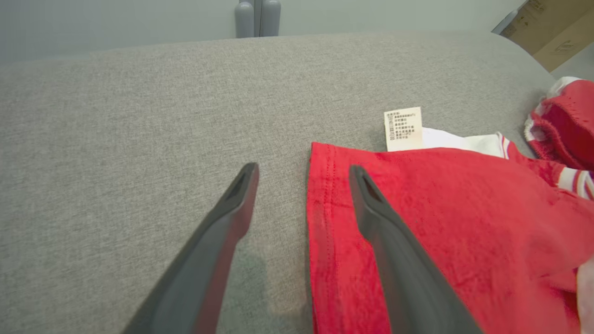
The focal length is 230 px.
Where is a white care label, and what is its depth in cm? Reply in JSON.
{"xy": [403, 122], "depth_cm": 16.0}
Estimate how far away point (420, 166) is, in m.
0.151
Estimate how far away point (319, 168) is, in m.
0.153
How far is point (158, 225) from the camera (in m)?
0.125
